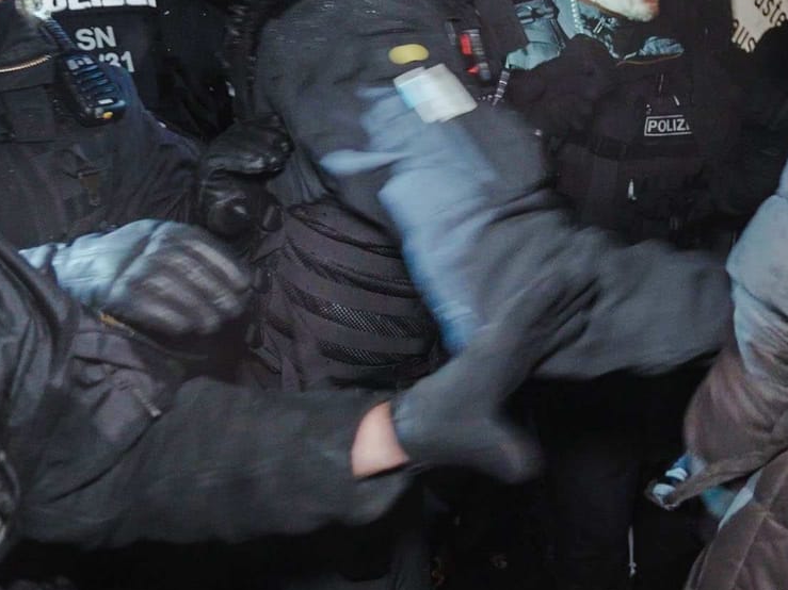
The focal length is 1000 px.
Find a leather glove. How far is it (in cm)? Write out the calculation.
Position in the image: (153, 277)
Edge pixels: (21, 253), (246, 291)
Span in the image = sqrt((246 - 21)**2 + (291 - 253)**2) = 228 px
Actual span ~ 21.5 cm
Distance = focal length * actual span / span in the image = 1000 * 21.5 / 228 = 94.3 cm
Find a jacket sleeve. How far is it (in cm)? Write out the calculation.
Position in the image: (467, 186)
Edge pixels: (271, 25), (681, 361)
Span in the image = sqrt((681 - 271)**2 + (361 - 25)**2) = 530 px
Actual span ~ 50.0 cm
Distance = focal length * actual span / span in the image = 1000 * 50.0 / 530 = 94.3 cm
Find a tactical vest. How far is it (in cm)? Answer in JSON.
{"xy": [320, 242], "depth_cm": 120.6}
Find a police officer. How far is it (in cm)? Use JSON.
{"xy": [625, 192], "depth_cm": 184.2}
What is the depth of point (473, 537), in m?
1.981
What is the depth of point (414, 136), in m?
0.912
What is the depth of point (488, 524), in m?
2.029
